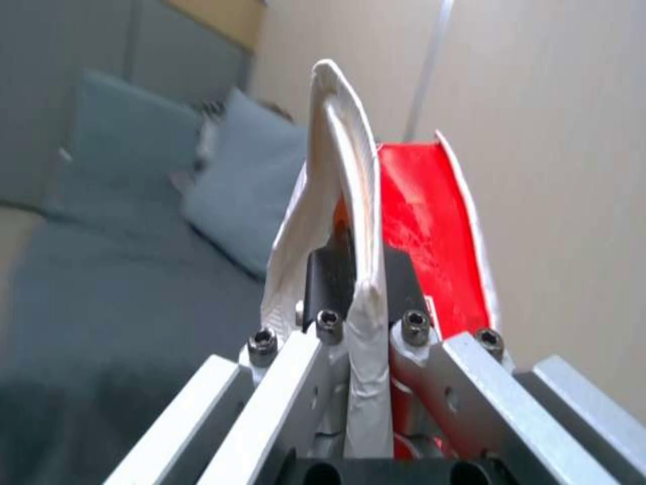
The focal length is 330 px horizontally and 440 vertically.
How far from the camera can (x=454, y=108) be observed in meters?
0.798

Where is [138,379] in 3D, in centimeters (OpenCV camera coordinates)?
(-29.5, 16.7, 51.9)

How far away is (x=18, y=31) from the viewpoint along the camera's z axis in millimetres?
1321

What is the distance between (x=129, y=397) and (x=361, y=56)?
0.957 meters

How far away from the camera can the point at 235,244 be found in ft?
3.316

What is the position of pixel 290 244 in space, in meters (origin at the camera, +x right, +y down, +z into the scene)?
(-0.016, 0.002, 0.160)

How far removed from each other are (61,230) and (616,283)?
115.4 cm

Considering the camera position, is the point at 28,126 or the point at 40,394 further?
the point at 28,126

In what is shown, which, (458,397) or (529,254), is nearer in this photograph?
(458,397)

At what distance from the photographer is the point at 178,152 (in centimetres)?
154.6

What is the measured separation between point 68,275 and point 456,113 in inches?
35.29

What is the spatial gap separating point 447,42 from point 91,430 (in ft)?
3.033

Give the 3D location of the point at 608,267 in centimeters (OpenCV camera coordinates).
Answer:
(46.8, 3.4, 53.4)

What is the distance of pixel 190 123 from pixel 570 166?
1.490 m

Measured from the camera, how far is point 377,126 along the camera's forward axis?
1009 mm

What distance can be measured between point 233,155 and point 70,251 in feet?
1.767

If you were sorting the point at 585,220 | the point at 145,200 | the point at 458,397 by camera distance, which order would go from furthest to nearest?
1. the point at 145,200
2. the point at 585,220
3. the point at 458,397

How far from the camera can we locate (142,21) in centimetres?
150.0

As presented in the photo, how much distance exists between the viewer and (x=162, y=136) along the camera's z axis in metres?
1.513

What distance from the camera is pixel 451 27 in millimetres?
803

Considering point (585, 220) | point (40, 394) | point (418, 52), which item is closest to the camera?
point (40, 394)

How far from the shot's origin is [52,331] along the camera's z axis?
52.7 centimetres

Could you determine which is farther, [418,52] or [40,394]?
[418,52]
